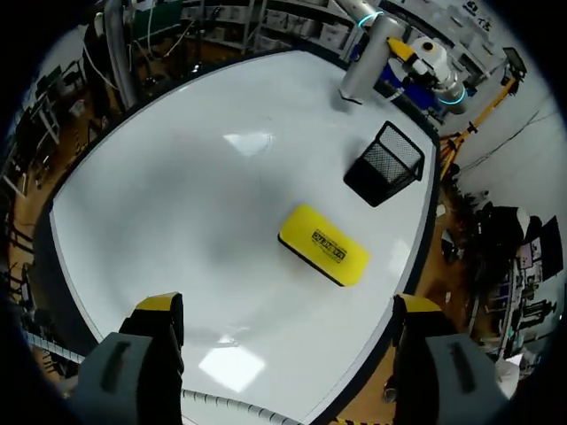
[request] Pick the farther one: pixel x=219, y=99 or pixel x=204, y=317.
A. pixel x=204, y=317
B. pixel x=219, y=99
[reply] B.
[request] If you measured from the camera, would pixel x=297, y=268 or pixel x=254, y=155 be closer?
A. pixel x=254, y=155
B. pixel x=297, y=268
[reply] B.
[request] Pixel x=155, y=82 or pixel x=165, y=222, farther from camera?
A. pixel x=165, y=222
B. pixel x=155, y=82
[reply] B.
[request] i need the depth for pixel x=203, y=328
A. 763 mm
B. 166 mm
C. 355 mm
[reply] B.
